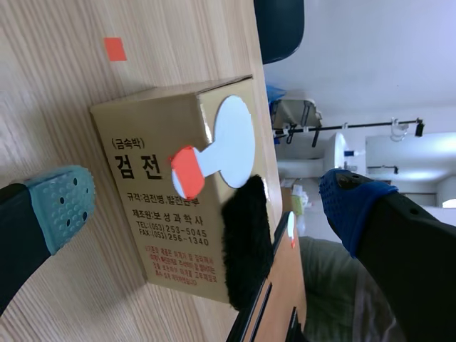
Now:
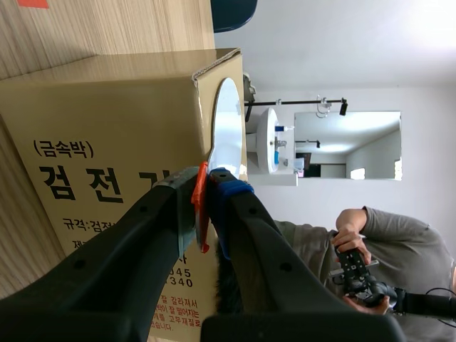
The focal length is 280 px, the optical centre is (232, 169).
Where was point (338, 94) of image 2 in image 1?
[415, 115]
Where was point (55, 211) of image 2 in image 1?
[122, 187]
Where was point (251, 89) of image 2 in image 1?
[317, 114]
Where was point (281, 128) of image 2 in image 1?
[351, 153]
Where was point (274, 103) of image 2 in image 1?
[340, 127]
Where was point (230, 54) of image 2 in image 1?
[238, 79]
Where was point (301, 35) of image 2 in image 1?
[366, 58]
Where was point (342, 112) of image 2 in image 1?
[418, 134]
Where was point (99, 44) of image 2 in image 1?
[158, 79]
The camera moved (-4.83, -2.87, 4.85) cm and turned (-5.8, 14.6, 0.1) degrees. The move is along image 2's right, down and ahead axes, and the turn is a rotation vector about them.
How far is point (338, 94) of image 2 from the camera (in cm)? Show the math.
Match in image 1: (415, 115)
Lens distortion: small
With the camera's turn undone = (415, 115) rotated by (5.8, -14.6, -0.1) degrees = (329, 93)
Parallax in x = 329 - 338 = -9 px, too small to triangulate
Estimated depth ~ 233.0 cm
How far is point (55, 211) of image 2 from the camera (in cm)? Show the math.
Match in image 1: (122, 187)
Lens distortion: small
With the camera's turn undone = (122, 187) rotated by (5.8, -14.6, -0.1) degrees = (28, 159)
Parallax in y = 159 - 211 = -52 px
Pixels from centre = 159 - 169 = -10 px
Depth = (focal length * move down - pixels from centre * move ahead) / parallax = (280 * (-2.87) - (-10) * 4.85) / (-52) = (-803.6 - (-48.5)) / (-52) = -755.1 / (-52) = 14.5 cm
